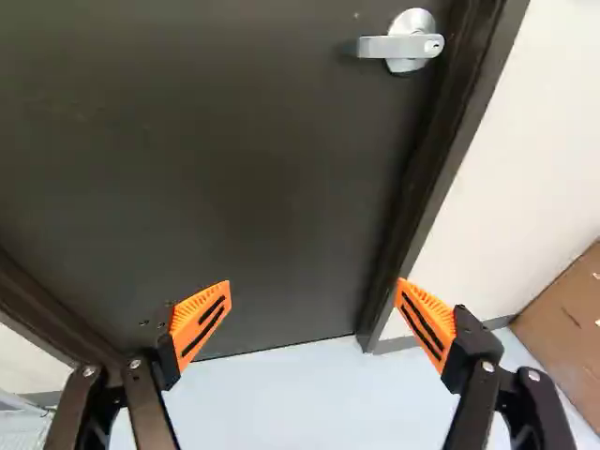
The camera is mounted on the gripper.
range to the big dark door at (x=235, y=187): 46.6 centimetres
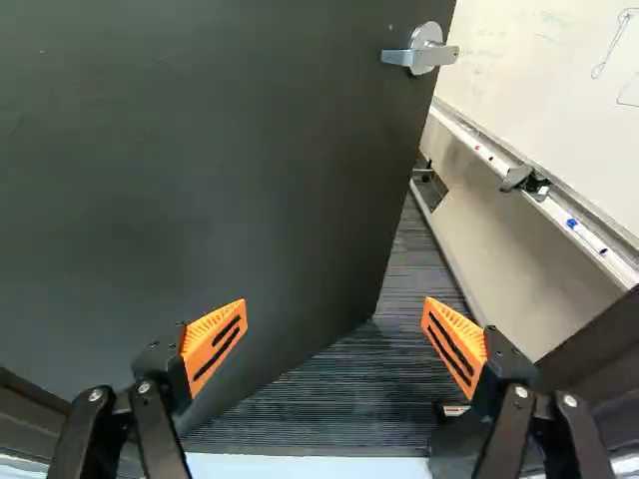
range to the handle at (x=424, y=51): 38.5 centimetres
